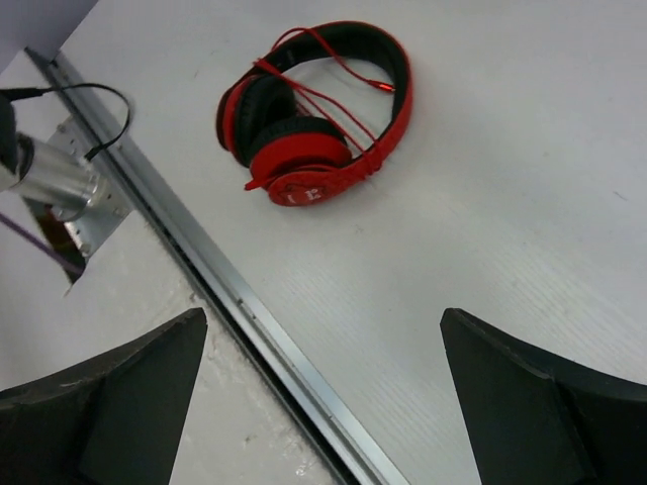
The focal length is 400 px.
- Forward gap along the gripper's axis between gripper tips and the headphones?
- ~177 mm
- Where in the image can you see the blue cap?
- not visible
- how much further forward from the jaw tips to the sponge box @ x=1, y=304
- not in view
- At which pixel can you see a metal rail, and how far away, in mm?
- x=254, y=334, 380 mm
